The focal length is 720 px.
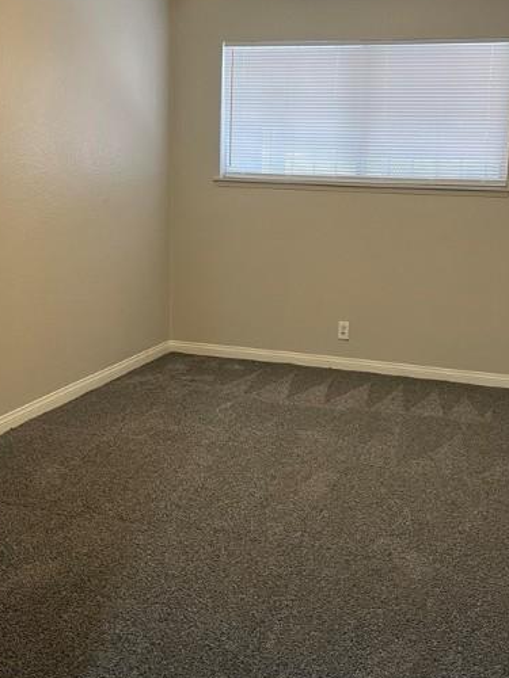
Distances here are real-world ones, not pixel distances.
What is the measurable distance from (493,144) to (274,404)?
2044 mm

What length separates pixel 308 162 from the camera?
15.2 ft

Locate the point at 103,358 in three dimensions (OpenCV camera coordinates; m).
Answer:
(-0.89, 0.11, 4.35)

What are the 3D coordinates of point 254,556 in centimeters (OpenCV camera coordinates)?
(0, 72, 245)

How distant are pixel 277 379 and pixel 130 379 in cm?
90

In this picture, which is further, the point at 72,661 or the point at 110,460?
the point at 110,460

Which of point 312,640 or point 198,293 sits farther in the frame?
point 198,293

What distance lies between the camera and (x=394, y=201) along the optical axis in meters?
4.45

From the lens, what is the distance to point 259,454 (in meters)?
3.31

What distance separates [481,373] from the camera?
4.49 meters

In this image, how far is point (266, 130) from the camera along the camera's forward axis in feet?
15.4

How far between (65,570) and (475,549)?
1361mm

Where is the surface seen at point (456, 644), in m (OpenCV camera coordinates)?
(0.55, 0.83, 2.02)

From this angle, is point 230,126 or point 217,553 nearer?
point 217,553

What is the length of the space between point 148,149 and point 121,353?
131 cm

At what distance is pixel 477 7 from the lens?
4.08m

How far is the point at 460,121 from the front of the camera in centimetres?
427

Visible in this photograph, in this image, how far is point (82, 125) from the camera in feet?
12.7

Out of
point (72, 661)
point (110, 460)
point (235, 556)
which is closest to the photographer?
point (72, 661)

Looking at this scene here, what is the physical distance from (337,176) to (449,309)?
1.11 meters

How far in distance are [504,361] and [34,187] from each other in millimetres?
2912

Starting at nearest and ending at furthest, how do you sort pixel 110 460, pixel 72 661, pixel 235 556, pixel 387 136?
pixel 72 661 → pixel 235 556 → pixel 110 460 → pixel 387 136

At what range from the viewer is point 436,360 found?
4574 mm
